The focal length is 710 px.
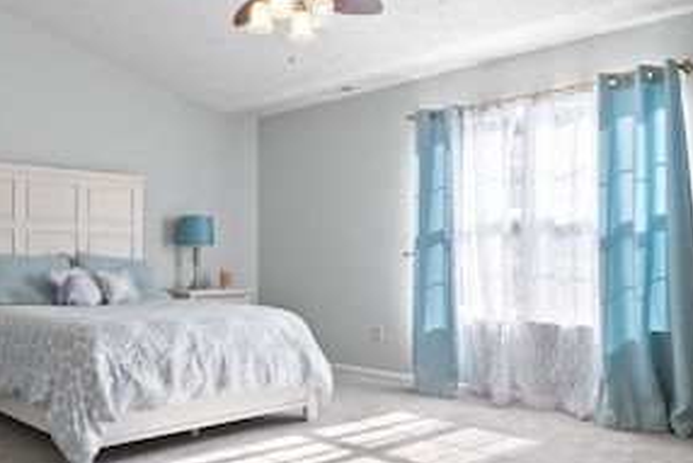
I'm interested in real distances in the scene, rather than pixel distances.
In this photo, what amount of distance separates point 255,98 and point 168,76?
0.75m

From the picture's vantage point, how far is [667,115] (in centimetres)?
410

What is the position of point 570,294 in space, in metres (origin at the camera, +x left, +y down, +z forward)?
(-1.38, 0.40, 4.54)

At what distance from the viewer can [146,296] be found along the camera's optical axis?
4920mm

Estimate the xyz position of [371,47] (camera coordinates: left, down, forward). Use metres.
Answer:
(-0.15, -1.23, 4.83)

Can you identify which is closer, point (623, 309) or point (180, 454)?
point (180, 454)

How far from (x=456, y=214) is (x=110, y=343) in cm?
273

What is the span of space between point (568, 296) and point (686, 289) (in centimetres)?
73

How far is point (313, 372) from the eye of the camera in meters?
4.04

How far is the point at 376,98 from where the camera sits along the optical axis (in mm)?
5695

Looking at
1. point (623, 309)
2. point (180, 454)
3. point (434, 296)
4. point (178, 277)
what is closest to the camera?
point (180, 454)

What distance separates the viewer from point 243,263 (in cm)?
656

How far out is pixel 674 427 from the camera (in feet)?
13.0

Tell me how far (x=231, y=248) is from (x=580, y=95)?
10.8ft

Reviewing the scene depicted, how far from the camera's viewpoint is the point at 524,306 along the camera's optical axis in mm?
4702

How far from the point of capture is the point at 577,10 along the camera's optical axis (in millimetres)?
4139

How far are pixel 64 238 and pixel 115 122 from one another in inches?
42.4

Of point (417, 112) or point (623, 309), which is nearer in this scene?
point (623, 309)

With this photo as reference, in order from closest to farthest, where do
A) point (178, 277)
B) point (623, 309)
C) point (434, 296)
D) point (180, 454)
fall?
point (180, 454) < point (623, 309) < point (434, 296) < point (178, 277)

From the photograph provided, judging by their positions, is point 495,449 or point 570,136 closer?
point 495,449

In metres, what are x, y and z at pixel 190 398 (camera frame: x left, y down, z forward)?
(0.79, 0.84, 3.44)

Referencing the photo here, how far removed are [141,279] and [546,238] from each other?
2799 millimetres

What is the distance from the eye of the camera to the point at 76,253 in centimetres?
522
